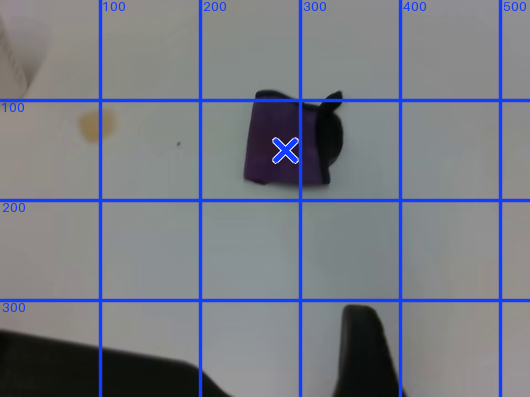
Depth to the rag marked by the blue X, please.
approx. 56.2 cm
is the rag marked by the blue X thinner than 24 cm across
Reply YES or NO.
YES
